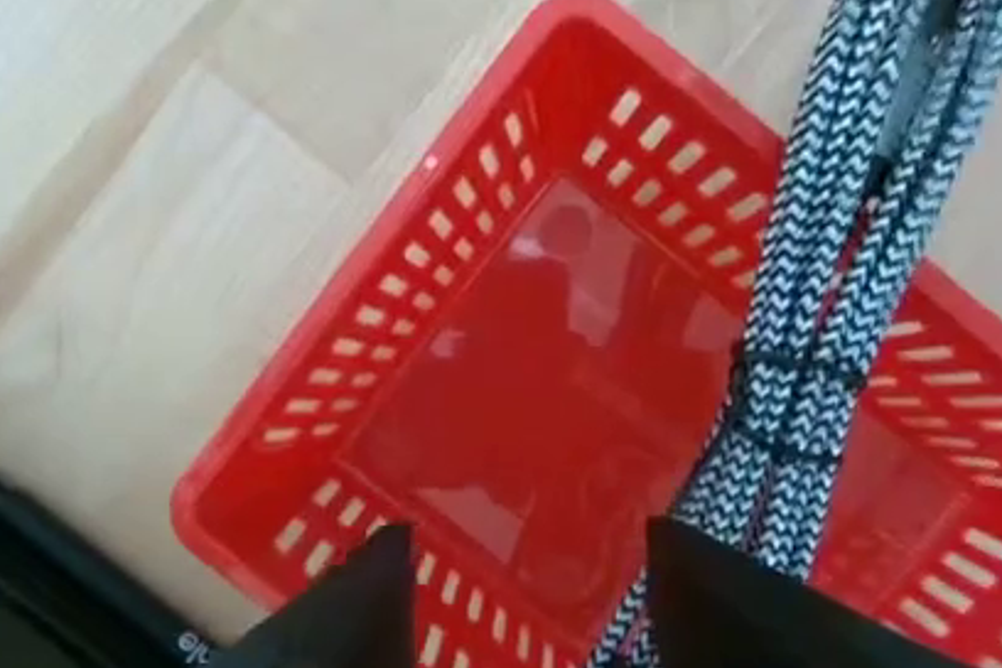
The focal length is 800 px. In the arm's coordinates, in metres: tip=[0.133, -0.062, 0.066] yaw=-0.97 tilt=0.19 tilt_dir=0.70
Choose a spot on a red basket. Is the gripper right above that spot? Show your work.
Red basket: pixel (480, 401)
Spot straight below the gripper: (502, 436)
Error right in the image ≈ -0.005 m
Error up in the image ≈ 0.008 m
Image right, in the arm's axes = (cos(yaw), sin(yaw)) = (cos(-0.97), sin(-0.97)) = (0.565, -0.825)
Image up, in the arm's axes = (-sin(yaw), cos(yaw)) = (0.825, 0.565)
Move = error right × image right + error up × image up = -0.005 × (0.565, -0.825) + 0.008 × (0.825, 0.565) = (0.004, 0.009) m
New position = tip + move = (0.133, -0.062) + (0.004, 0.009) = (0.137, -0.053) m
Distance to move = √(0.004² + 0.009²) = 0.010 m
Lined up (within 0.02 m)? 0.010 < 0.02, so yes
